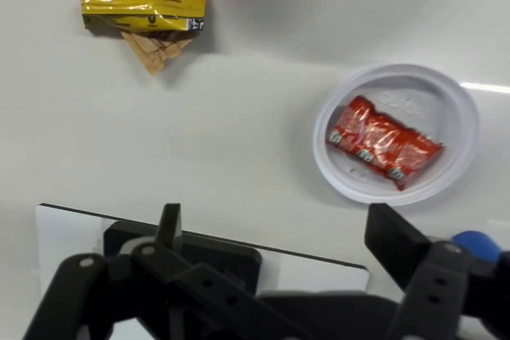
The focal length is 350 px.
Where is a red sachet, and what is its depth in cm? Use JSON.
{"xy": [395, 150], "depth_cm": 21.9}
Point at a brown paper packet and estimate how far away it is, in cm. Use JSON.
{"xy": [156, 46], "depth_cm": 24.8}
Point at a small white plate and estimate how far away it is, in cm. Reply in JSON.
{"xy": [412, 92], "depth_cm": 21.1}
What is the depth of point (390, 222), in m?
0.138
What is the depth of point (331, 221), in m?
0.263
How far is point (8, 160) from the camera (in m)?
0.328
